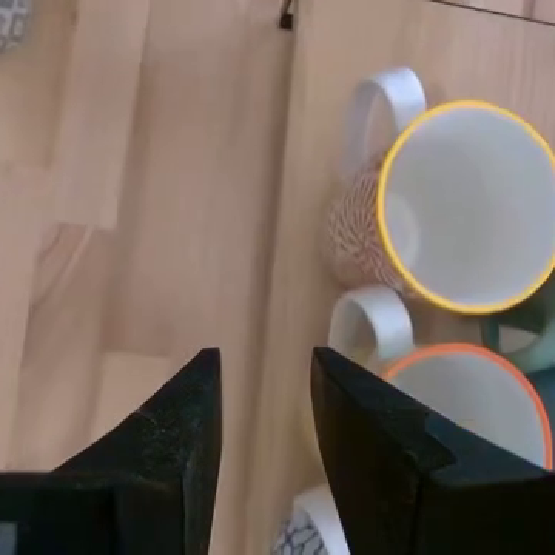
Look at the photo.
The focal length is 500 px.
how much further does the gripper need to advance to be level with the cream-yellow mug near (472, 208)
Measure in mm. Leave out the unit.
119
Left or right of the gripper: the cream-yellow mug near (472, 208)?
right
